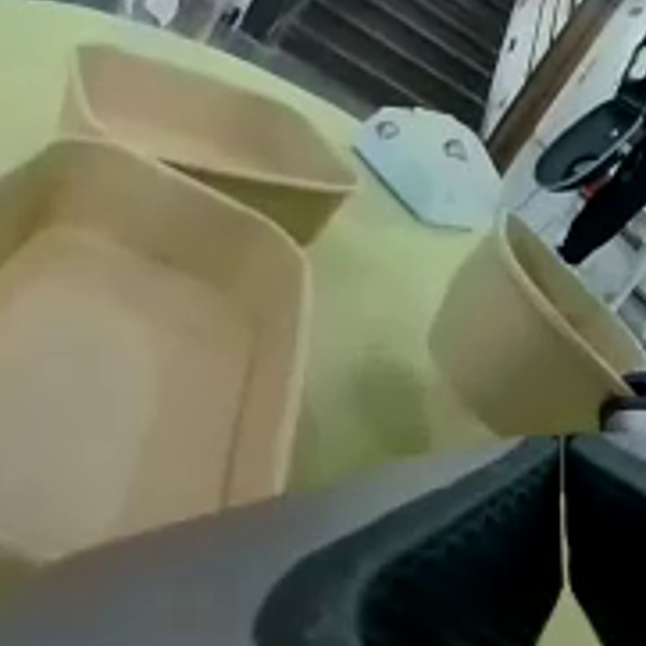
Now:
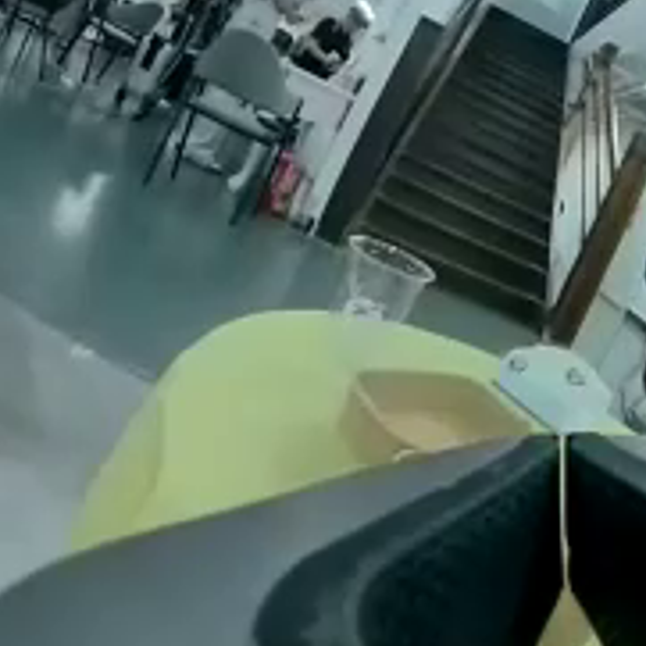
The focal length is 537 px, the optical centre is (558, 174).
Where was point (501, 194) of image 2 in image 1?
[450, 17]
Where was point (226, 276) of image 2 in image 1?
hidden
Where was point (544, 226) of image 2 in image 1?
[490, 58]
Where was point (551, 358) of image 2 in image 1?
[429, 124]
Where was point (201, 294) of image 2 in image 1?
hidden
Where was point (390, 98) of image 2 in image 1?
out of view
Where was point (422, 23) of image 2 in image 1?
out of view
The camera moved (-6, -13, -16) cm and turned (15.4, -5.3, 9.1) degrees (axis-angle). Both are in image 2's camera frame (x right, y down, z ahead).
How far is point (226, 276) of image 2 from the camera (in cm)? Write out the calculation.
In image 1: hidden, so can't triangulate
Estimated depth ~ 175.8 cm
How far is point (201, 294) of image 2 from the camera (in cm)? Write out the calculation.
In image 1: hidden, so can't triangulate
Estimated depth ~ 154.7 cm
